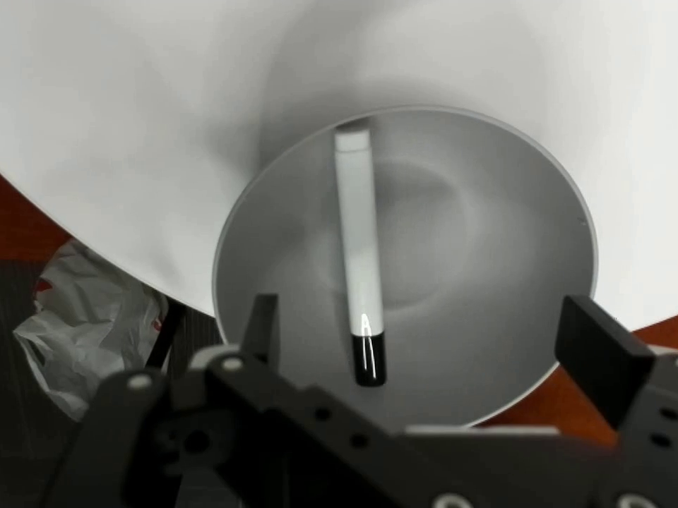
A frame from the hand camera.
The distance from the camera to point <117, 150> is 26.1 cm.
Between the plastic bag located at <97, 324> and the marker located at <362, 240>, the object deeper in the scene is the plastic bag.
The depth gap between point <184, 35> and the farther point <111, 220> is 3.6 cm.
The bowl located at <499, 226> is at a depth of 27.7 cm.
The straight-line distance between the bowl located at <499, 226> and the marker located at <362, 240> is 7.6 cm.
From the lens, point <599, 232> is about 30.6 cm away.
